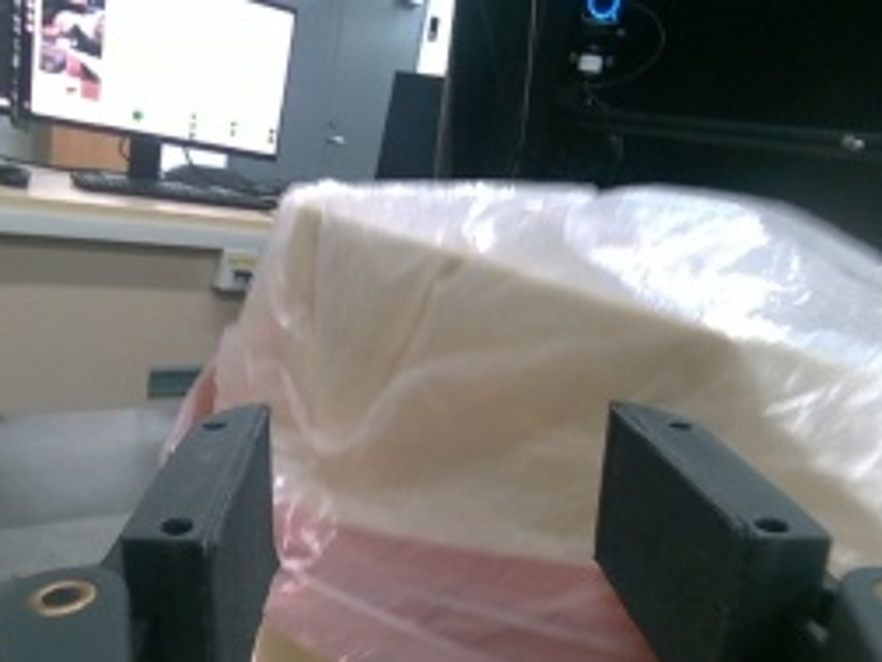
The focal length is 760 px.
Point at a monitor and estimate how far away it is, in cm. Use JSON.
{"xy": [162, 71], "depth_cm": 169.1}
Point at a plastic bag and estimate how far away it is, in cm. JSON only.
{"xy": [467, 309], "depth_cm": 14.4}
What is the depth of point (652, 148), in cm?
137.0
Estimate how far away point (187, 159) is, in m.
1.85
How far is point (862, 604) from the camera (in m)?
0.06
